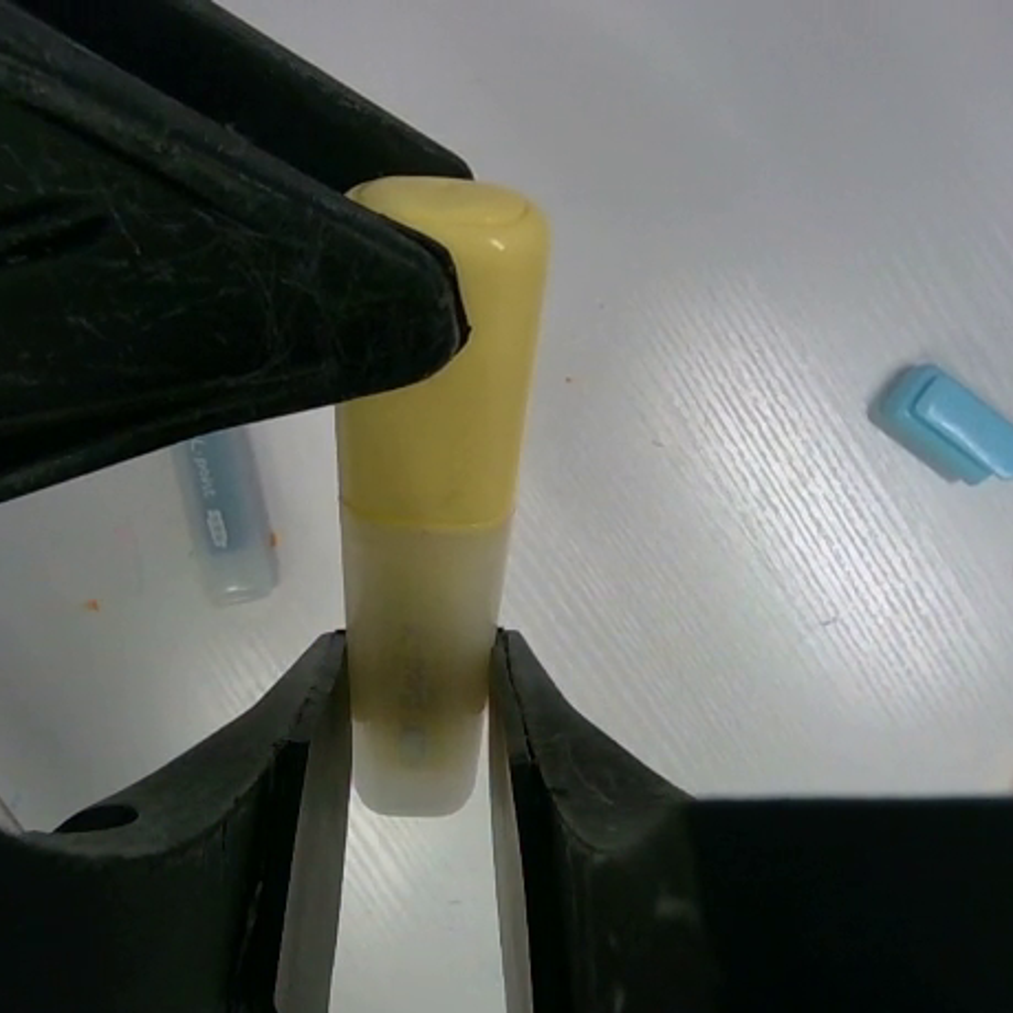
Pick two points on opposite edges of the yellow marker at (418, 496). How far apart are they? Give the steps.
Physical size ≈ 2.2 cm
Opposite edges: (341, 492), (513, 502)
Size in the image = √((513 - 341)² + (502 - 492)²) = 172 px
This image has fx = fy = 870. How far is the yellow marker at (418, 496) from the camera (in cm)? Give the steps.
Depth = focal length × physical size / size in the image = 870 × 2.2 / 172 = 11.1 cm
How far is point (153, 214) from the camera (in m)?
0.078
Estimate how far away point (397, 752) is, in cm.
14.7
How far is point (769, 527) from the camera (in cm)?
29.6
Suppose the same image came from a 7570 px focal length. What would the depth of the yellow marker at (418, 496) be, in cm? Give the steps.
Depth = focal length × physical size / size in the image = 7570 × 2.2 / 172 = 96.8 cm
